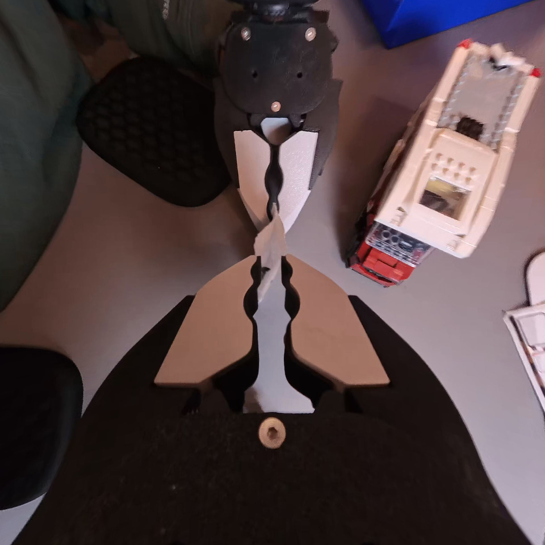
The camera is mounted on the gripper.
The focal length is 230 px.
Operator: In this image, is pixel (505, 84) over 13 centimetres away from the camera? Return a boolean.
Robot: true
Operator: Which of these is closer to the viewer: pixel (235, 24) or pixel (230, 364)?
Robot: pixel (230, 364)
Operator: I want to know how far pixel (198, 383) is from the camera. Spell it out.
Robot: six centimetres
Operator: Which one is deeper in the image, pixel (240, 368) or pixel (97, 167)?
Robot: pixel (97, 167)
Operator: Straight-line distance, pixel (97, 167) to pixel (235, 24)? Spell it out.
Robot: twenty-one centimetres
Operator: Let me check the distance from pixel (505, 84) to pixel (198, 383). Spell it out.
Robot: twenty-eight centimetres
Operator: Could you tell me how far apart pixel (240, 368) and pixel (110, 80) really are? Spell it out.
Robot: thirty-four centimetres
